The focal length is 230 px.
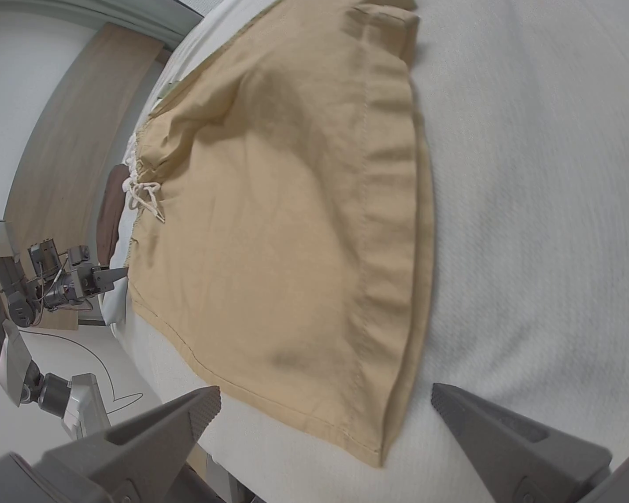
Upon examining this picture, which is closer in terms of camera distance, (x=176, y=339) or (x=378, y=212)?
(x=378, y=212)

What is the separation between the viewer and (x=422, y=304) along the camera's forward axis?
8.3 cm

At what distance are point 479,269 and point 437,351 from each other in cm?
3.5

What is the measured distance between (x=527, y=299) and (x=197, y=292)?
0.232 metres

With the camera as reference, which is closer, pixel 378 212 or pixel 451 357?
pixel 451 357

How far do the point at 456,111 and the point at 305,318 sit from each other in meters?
0.124

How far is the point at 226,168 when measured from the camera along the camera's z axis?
20.3cm

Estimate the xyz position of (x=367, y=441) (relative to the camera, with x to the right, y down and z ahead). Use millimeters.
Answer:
(24, 88, 83)

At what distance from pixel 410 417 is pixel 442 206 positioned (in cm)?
8.8

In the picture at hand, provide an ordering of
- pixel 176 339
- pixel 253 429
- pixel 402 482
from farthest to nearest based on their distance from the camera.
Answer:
pixel 176 339 → pixel 253 429 → pixel 402 482

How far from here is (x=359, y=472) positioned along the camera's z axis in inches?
3.18

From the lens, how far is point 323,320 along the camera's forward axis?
10.9 cm

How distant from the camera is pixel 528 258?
0.201ft

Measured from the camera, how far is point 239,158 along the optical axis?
0.627ft

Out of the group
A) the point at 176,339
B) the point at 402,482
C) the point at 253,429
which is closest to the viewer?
the point at 402,482

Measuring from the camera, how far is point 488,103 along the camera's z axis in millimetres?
75

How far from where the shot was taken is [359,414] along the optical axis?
0.290ft

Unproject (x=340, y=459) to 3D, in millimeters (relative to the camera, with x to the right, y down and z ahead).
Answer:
(12, 105, 88)

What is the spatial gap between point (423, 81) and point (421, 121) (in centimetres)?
2.7

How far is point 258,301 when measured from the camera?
141 mm

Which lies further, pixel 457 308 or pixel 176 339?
pixel 176 339

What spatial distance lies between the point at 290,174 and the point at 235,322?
0.107 m

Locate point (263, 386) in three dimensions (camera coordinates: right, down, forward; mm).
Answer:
(-33, 83, 126)
